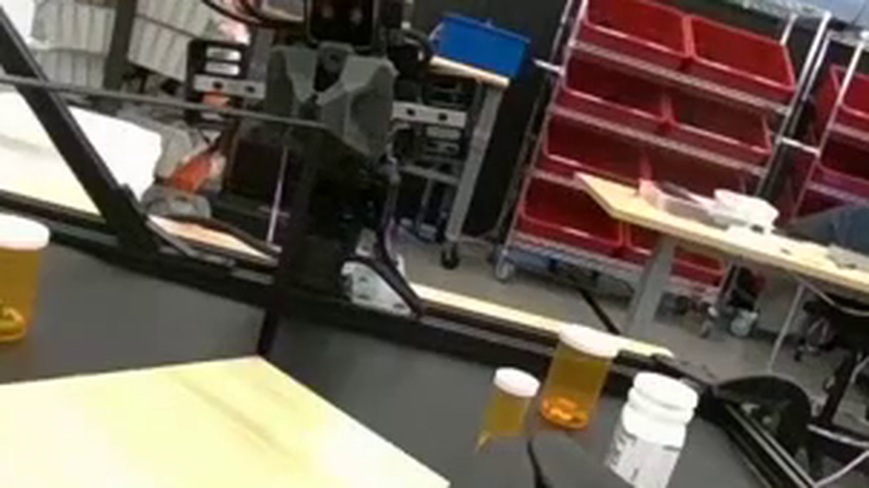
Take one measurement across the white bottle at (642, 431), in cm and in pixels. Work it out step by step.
True size ≈ 4.0 cm
Endpoints: (617, 423), (682, 444)
Size in the image = √((682 − 617)² + (444 − 423)²) = 68 px
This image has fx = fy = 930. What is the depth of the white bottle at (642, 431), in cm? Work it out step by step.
Depth = focal length × true size ÷ size in the image = 930 × 4.0 ÷ 68 = 54.7 cm
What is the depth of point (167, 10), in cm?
281.1
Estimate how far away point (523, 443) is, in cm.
10.2
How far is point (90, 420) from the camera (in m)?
0.41
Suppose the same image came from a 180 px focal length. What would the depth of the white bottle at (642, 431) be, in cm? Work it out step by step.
Depth = focal length × true size ÷ size in the image = 180 × 4.0 ÷ 68 = 10.6 cm
